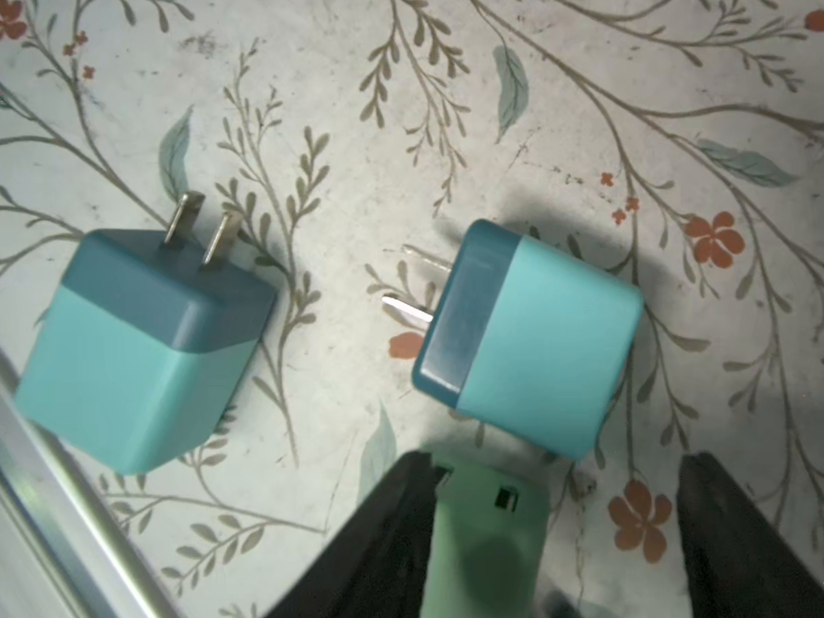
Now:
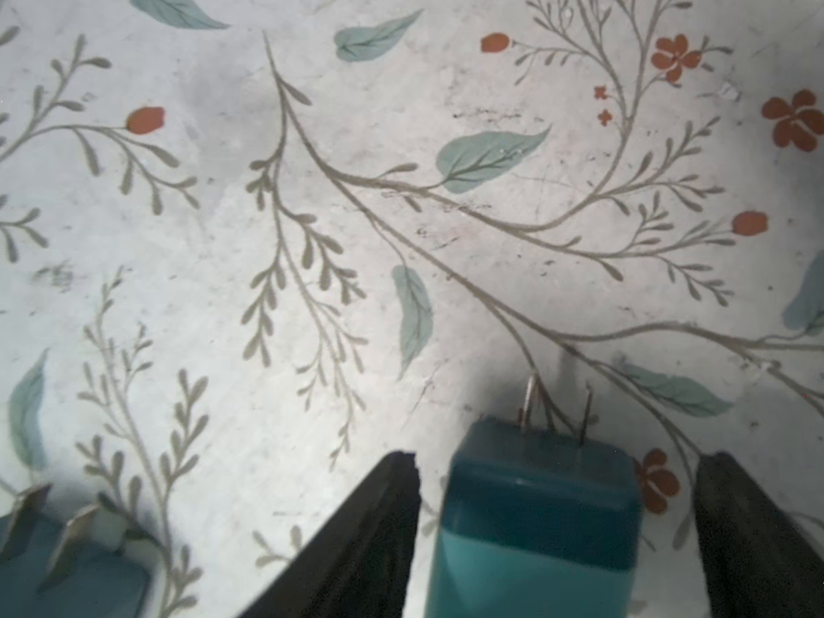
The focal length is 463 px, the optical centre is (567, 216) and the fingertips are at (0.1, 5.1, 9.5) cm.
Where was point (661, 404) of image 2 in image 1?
[731, 174]
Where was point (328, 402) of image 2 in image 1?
[434, 159]
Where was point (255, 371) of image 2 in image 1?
[370, 131]
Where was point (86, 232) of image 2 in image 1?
[227, 8]
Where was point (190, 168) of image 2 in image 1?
out of view
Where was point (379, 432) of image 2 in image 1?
[477, 187]
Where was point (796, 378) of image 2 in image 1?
out of view
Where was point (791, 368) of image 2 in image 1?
out of view
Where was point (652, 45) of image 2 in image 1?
out of view
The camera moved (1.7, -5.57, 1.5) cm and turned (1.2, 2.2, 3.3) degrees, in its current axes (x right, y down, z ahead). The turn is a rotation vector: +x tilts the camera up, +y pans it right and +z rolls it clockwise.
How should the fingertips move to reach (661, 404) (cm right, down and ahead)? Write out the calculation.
In image 1: (731, 174)
Lens distortion: small
Without the rotation = (731, 174) rotated by (-1.2, -2.2, -3.3) degrees = (709, 176)
Disparity in y = 176 - 404 = -228 px
Pixels from centre = 176 - 216 = -40 px
Depth = (focal length * move down - pixels from centre * move ahead) / disparity = (463 * (-5.57) - (-40) * 1.5) / (-228) = (-2578.91 - (-60)) / (-228) = -2518.91 / (-228) = 11.0 cm
Right of the camera: about 2.3 cm
Down from the camera: about 4.2 cm
Offset = (right, down, depth) - fingertips = (2.3, 4.2, 11.0) - (0.1, 5.1, 9.5) = (2.2, -0.9, 1.5) cm
If I closed now, would that point be between the fingertips? no
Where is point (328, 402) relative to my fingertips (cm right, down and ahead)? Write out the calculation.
In image 1: (434, 159)
Lens distortion: small
Without the rotation = (434, 159) rotated by (-1.2, -2.2, -3.3) degrees = (412, 177)
Disparity in y = 177 - 402 = -225 px
Pixels from centre = 177 - 216 = -39 px
Depth = (focal length * move down - pixels from centre * move ahead) / disparity = (463 * (-5.57) - (-39) * 1.5) / (-225) = (-2578.91 - (-58.5)) / (-225) = -2520.41 / (-225) = 11.2 cm
Right of the camera: about -5.8 cm
Down from the camera: about 4.2 cm
Offset = (right, down, depth) - fingertips = (-5.8, 4.2, 11.2) - (0.1, 5.1, 9.5) = (-5.9, -0.9, 1.7) cm
If I closed now, would that point be between the fingertips? no
